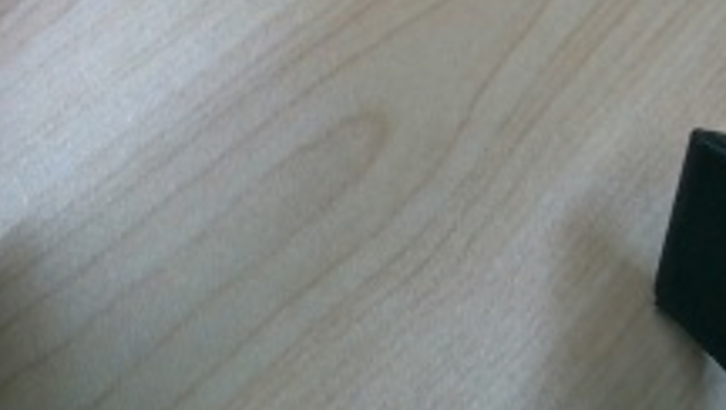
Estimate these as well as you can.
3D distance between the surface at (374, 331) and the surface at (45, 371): 4.3 centimeters
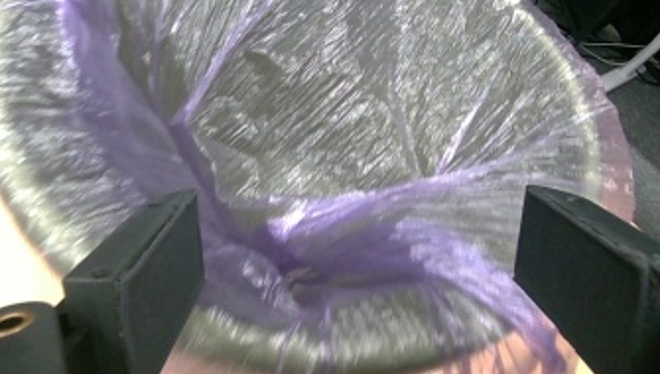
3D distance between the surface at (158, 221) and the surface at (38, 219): 5.1 centimeters
